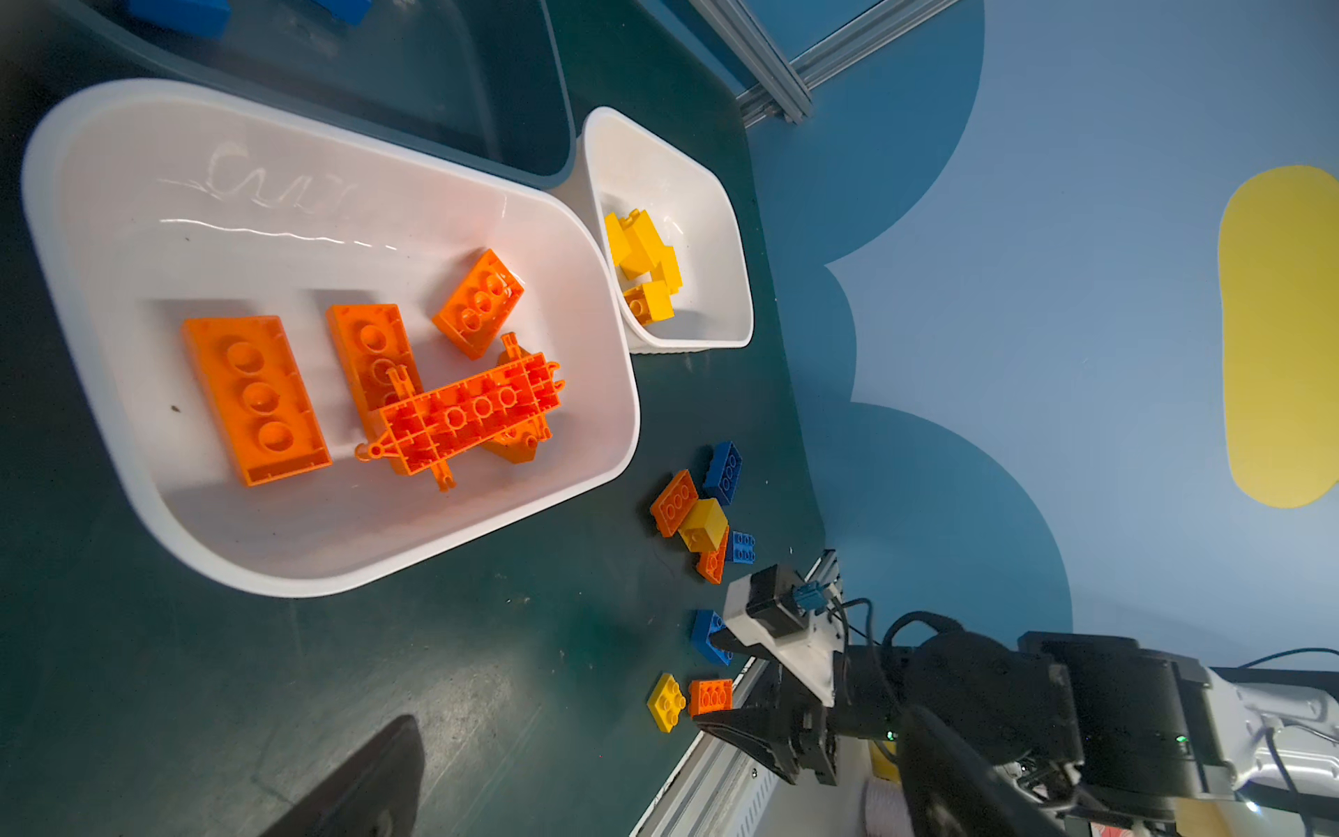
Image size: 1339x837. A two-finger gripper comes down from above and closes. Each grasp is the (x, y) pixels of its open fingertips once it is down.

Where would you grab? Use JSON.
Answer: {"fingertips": [[448, 363], [468, 462]]}

